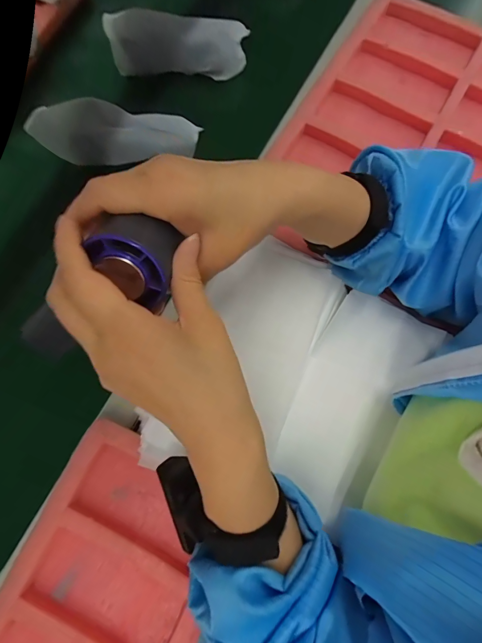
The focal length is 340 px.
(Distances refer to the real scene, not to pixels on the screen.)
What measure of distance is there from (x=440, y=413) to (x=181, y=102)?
0.604 meters

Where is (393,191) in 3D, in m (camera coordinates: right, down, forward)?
(0.126, -0.108, 0.280)

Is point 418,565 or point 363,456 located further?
point 363,456

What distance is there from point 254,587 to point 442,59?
0.638 m

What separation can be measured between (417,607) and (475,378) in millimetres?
130

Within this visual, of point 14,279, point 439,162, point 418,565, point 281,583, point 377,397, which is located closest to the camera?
point 418,565

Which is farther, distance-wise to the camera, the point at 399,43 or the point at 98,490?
the point at 399,43

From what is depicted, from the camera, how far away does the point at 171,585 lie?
31.1 centimetres

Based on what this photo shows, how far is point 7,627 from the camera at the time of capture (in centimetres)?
31.1

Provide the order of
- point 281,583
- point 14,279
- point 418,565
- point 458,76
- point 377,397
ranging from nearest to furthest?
point 418,565 < point 281,583 < point 377,397 < point 458,76 < point 14,279

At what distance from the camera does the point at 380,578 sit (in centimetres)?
19.9

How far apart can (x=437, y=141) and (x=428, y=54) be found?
0.428ft

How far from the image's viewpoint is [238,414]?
0.193 m

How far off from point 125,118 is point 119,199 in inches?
11.59

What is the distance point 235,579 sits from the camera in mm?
215

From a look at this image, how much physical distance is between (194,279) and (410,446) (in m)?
0.211

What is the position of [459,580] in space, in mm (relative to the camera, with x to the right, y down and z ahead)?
(105, 125, 163)

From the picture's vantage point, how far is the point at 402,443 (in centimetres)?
27.0

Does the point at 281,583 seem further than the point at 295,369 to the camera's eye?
No

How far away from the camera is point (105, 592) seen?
315mm

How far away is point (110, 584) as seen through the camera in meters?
0.316

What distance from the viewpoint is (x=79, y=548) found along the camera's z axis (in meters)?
0.319

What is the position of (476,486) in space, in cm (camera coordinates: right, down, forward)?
(14.7, 10.3, 21.0)
